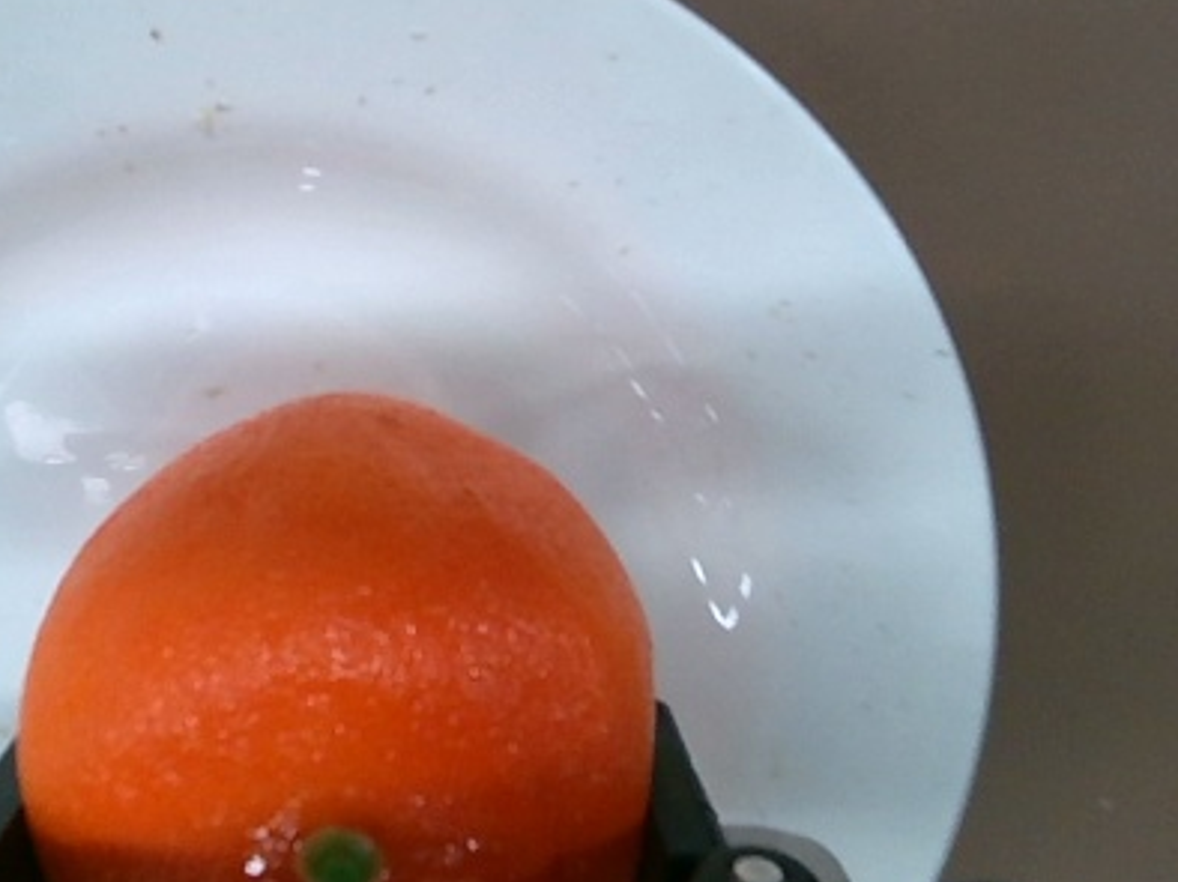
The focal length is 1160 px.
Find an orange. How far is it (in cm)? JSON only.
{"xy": [339, 731], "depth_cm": 11.0}
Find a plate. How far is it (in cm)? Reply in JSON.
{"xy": [88, 171], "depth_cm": 16.5}
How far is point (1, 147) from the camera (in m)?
0.16
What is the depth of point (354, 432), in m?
0.14
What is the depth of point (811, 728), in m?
0.20
